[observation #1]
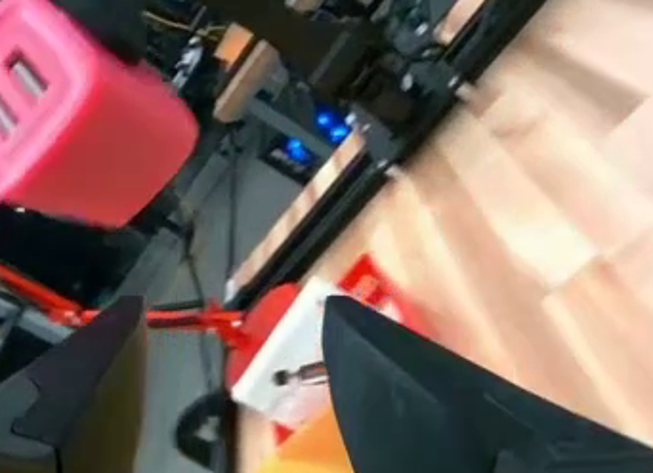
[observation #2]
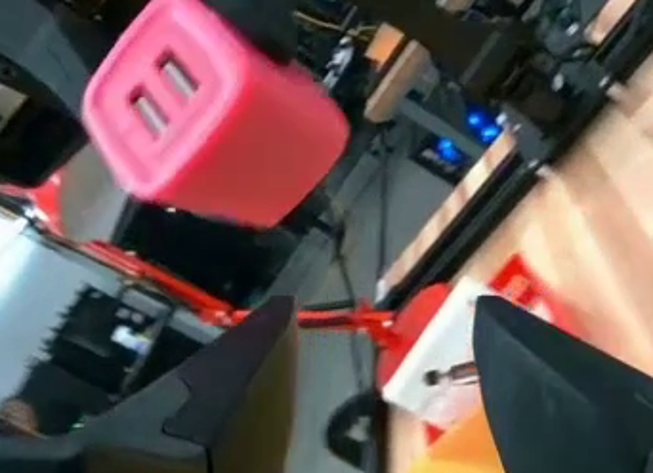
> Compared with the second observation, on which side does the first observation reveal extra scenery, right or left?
Right.
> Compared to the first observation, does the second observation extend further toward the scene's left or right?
Left.
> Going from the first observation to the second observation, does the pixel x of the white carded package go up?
Yes.
